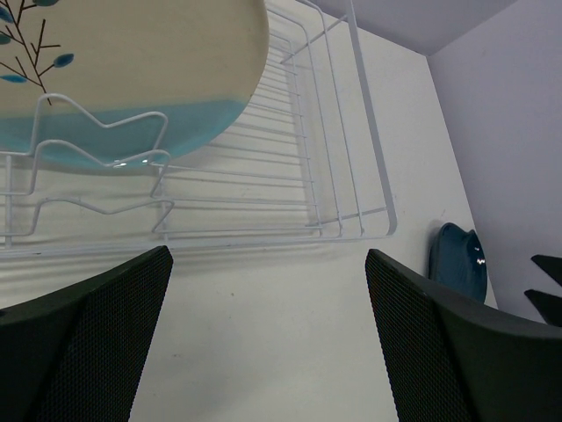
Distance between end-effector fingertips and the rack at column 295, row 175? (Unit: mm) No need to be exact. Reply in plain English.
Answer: The fingertips are 302 millimetres from the rack.
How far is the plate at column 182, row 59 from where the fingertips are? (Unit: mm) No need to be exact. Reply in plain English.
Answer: Close to 158 millimetres.
